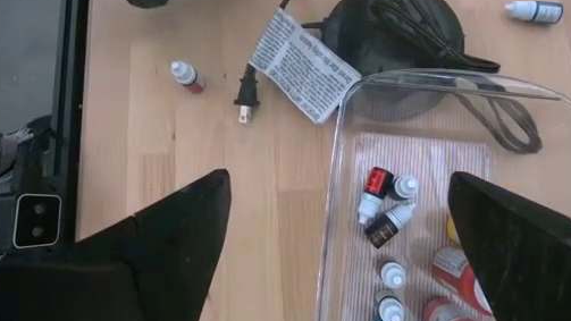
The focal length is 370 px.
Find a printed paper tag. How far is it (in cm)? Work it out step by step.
Position in the image: (305, 69)
Edges: (281, 89), (320, 42)
Size in pixels = √((320 - 281)² + (89 - 42)²) = 61 px
Actual size ≈ 5.4 cm
Distance = focal length · actual size / size in pixels = 370 · 5.4 / 61 = 32.8 cm
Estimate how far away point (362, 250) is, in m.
0.319
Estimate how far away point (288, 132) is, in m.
0.344
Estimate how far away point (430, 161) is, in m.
0.330
